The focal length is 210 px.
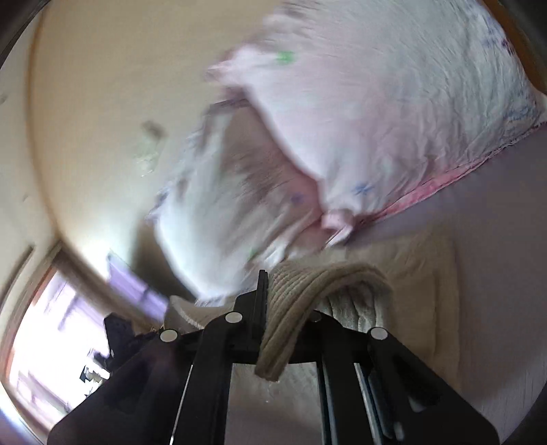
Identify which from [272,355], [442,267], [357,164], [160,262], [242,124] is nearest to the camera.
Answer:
[272,355]

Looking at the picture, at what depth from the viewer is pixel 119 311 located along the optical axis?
8.157 feet

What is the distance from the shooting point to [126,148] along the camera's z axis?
20.98 inches

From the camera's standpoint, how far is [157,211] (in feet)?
1.94

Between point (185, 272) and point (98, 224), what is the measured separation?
0.80m

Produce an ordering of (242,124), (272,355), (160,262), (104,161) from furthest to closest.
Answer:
(160,262), (104,161), (242,124), (272,355)

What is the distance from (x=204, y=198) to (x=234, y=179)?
3.12 inches

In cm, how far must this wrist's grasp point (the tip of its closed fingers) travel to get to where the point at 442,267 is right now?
17.7

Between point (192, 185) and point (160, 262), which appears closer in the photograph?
point (192, 185)

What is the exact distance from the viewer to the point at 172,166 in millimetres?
538

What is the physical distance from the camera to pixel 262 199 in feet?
1.17

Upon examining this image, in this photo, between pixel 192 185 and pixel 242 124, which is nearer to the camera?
pixel 242 124

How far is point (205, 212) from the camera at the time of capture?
400mm

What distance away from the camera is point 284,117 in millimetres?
268

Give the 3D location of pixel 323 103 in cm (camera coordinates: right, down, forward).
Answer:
(6.0, -14.3, 21.4)

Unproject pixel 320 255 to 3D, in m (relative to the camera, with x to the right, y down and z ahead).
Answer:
(0.079, 0.051, 0.334)

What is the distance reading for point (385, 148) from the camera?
0.21 m

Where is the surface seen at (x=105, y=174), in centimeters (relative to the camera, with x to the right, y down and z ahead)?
(-66.8, -20.0, 62.8)

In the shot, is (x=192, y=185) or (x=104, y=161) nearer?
(x=192, y=185)

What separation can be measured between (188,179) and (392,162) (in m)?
0.36

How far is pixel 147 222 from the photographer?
74.2 centimetres

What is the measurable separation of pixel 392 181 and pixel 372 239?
87 millimetres

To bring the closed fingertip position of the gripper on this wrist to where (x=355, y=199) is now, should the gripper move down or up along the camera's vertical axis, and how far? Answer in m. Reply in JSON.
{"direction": "up", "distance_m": 0.072}

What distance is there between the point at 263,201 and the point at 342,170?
0.15 m

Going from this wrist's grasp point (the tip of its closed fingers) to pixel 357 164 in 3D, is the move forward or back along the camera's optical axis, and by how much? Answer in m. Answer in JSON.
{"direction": "forward", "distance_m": 0.108}

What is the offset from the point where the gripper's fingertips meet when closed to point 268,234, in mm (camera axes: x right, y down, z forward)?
(-8, -17, 246)

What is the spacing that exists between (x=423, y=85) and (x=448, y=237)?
168 millimetres
